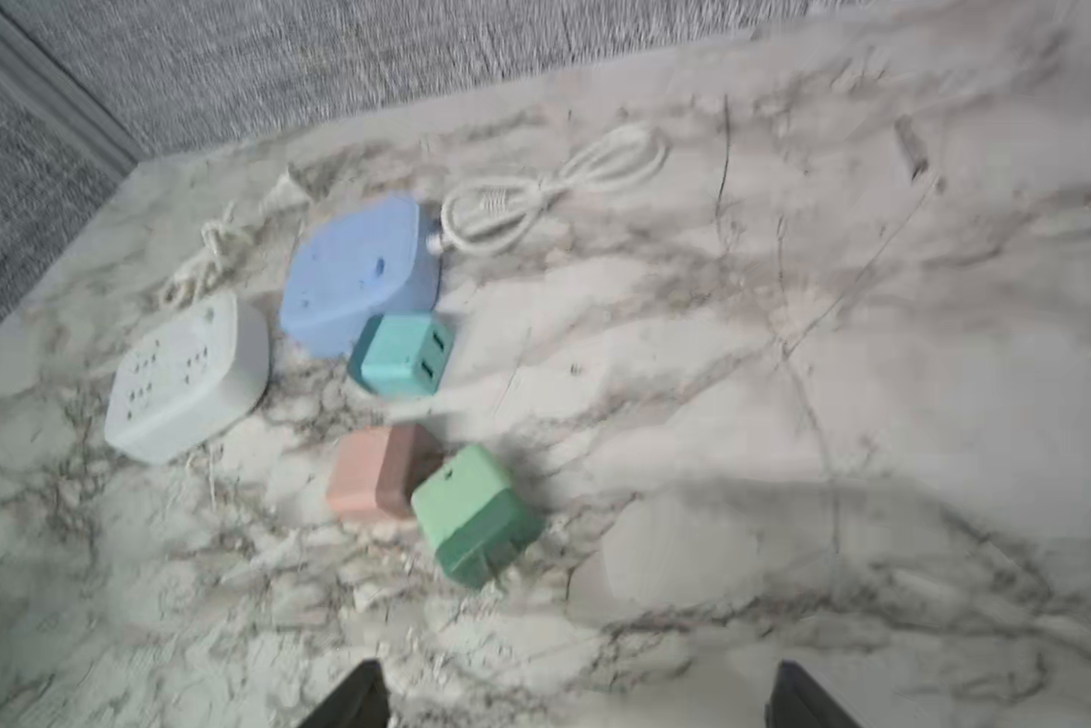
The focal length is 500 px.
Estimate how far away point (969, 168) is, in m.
0.247
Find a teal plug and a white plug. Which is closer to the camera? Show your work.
Teal plug: at (405, 343), depth ≈ 27.2 cm
White plug: at (191, 378), depth ≈ 31.2 cm
Compare the depths: 27.2 < 31.2
Closer: teal plug
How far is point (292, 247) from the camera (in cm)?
41.2
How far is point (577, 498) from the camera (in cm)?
22.5
